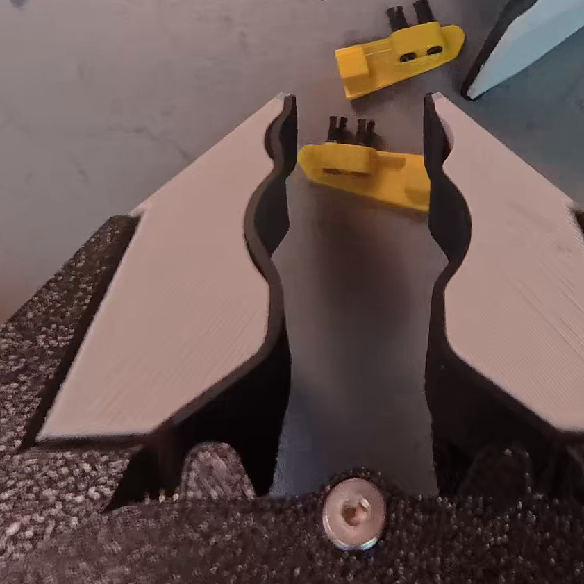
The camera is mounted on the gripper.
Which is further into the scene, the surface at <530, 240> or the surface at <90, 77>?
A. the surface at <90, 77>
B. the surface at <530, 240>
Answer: A.
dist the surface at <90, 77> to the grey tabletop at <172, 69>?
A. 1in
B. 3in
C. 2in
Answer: A.
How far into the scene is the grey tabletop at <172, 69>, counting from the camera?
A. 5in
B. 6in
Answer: B.
